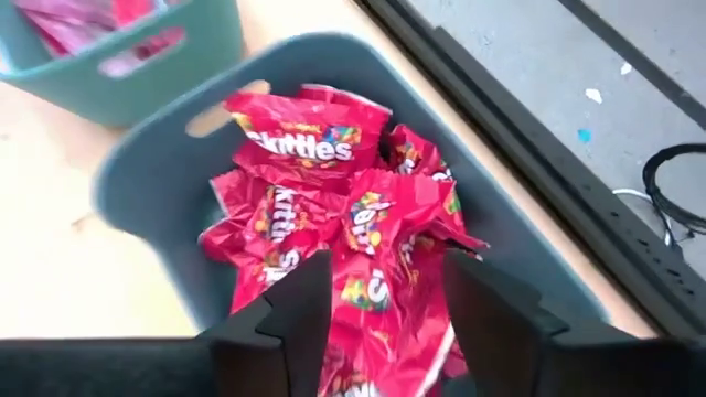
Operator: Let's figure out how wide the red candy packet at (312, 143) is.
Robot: approx. 65 mm
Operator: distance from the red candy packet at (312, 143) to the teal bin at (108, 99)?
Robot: approx. 133 mm
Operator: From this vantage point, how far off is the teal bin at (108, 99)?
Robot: approx. 206 mm
